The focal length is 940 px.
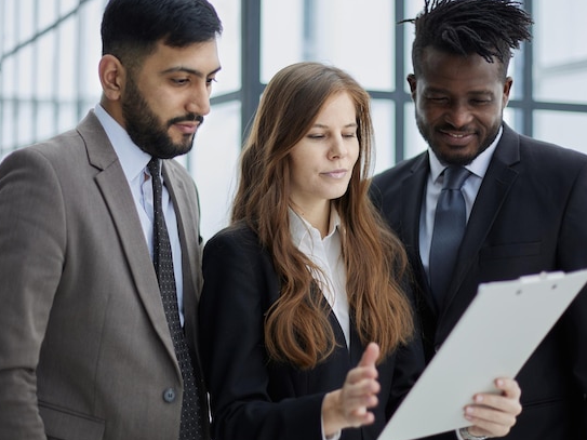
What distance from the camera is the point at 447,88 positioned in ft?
8.11

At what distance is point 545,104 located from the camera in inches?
197

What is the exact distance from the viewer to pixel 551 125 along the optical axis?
504 centimetres

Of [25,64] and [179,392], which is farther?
[25,64]

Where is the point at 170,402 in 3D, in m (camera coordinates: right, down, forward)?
(-0.27, 0.39, 2.03)

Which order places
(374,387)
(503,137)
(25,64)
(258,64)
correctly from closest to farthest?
(374,387)
(503,137)
(258,64)
(25,64)

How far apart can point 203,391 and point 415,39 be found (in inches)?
45.9

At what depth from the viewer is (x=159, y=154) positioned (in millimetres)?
2149

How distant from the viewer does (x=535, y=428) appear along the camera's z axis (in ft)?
7.84

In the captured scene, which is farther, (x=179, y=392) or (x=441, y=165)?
(x=441, y=165)

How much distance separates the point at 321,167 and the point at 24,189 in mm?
693

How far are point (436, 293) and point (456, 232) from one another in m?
0.17

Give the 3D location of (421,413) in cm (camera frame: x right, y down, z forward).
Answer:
(24, 37, 178)

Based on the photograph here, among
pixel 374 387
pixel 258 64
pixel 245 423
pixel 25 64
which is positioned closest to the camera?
pixel 374 387

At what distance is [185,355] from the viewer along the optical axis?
2139mm

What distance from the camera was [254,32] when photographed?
417 cm

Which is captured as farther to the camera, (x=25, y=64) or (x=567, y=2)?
(x=25, y=64)

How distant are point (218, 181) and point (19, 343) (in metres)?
2.97

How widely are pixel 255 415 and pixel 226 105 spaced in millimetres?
2590

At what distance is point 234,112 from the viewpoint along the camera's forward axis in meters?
4.34

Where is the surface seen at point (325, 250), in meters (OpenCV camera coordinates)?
(0.08, 0.07, 2.31)

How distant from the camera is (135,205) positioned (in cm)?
210

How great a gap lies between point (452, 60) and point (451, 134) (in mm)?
196
